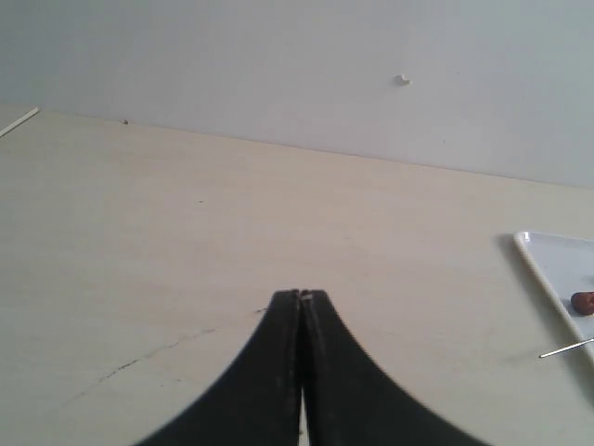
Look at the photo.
Tell me how much farther the gripper must advance to line up with the thin metal skewer.
(1) 555 mm (2) 358 mm (3) 231 mm
3
Which side of the fingers is the thin metal skewer on, and how far over?
(1) 244 mm to the right (2) 244 mm to the left
1
Is moving up or moving down in the wrist cam view what aims the gripper at the thin metal skewer?
(1) down (2) up
1
